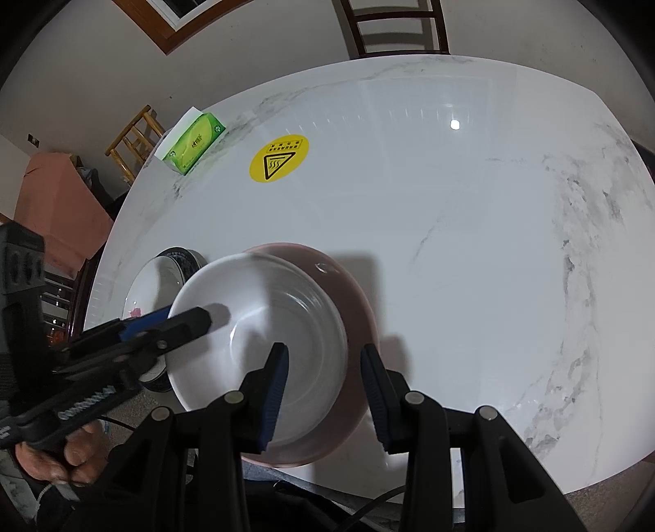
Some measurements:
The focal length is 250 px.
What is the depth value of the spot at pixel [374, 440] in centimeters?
The spot at pixel [374, 440] sits about 18.1 cm away.
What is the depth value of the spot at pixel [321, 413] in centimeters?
The spot at pixel [321, 413] sits about 12.5 cm away.
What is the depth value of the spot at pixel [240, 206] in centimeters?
The spot at pixel [240, 206] sits about 32.4 cm away.
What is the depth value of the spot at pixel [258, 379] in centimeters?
The spot at pixel [258, 379] sits about 9.1 cm away.
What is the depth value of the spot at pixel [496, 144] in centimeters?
The spot at pixel [496, 144] sits about 21.9 cm away.
